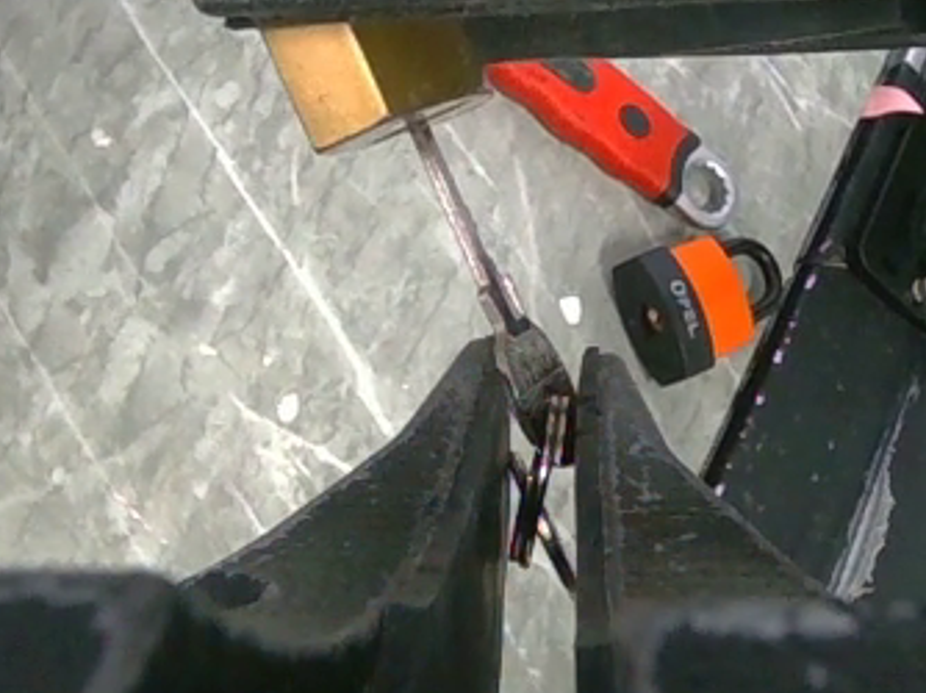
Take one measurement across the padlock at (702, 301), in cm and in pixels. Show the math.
Actual size ~ 4.3 cm
Endpoints: (678, 244), (726, 356)
Size in pixels = sqrt((726 - 678)**2 + (356 - 244)**2) = 122 px
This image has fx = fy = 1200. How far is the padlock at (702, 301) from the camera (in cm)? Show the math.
Distance = focal length * actual size / size in pixels = 1200 * 4.3 / 122 = 42.3 cm
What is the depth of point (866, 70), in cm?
53.9
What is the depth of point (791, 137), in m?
0.500
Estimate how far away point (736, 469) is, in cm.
43.4
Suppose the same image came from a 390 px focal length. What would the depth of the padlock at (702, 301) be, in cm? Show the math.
Distance = focal length * actual size / size in pixels = 390 * 4.3 / 122 = 13.7 cm
